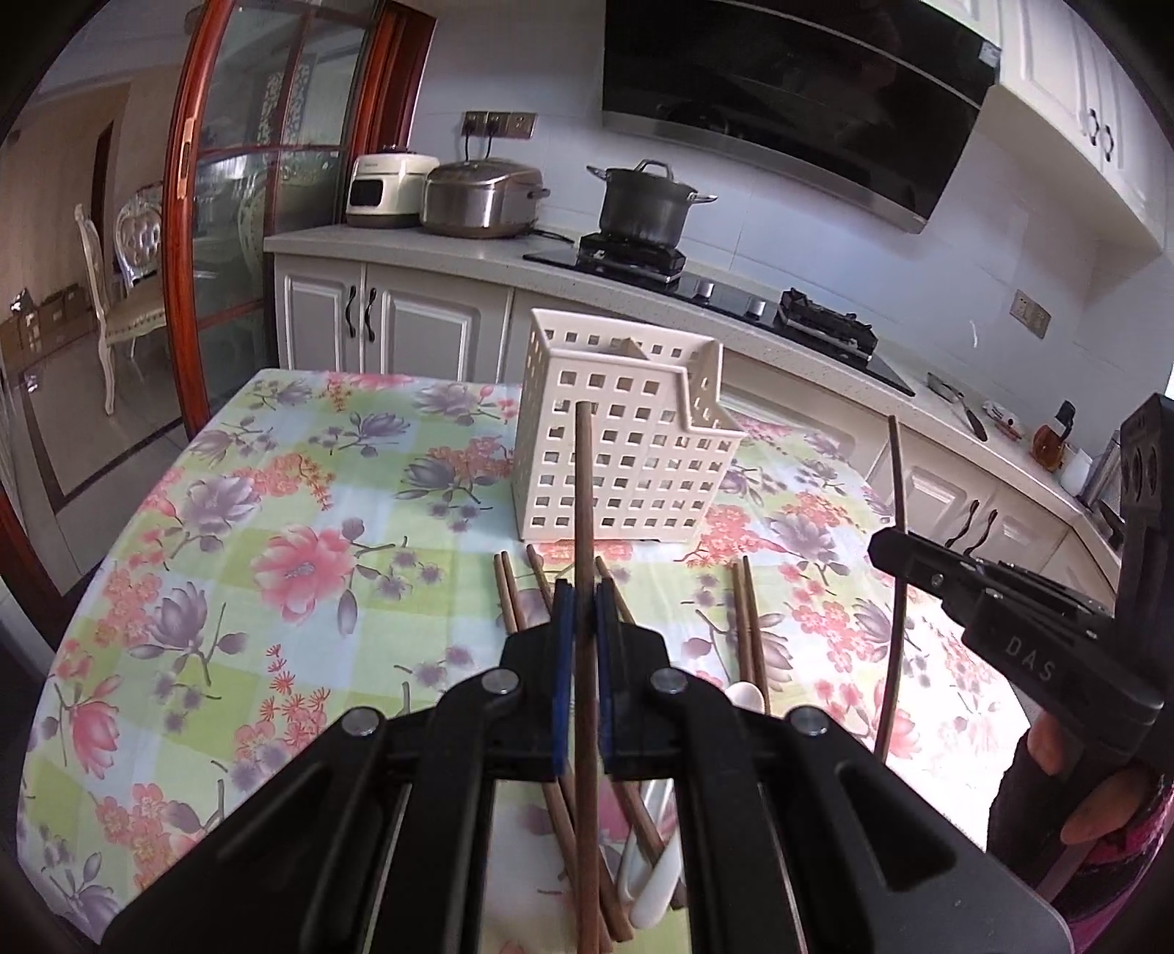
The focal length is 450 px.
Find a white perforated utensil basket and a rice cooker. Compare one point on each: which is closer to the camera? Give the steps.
White perforated utensil basket: pixel (662, 435), depth ≈ 29.1 cm
Rice cooker: pixel (385, 197), depth ≈ 94.6 cm
Compare the depths: 29.1 < 94.6
Closer to the camera: white perforated utensil basket
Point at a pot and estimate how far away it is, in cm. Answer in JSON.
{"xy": [646, 207], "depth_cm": 81.3}
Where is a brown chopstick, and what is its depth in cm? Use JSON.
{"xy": [748, 577], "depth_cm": 33.8}
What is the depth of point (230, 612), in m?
0.21
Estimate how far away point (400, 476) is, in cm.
35.5
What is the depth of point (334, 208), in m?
1.20
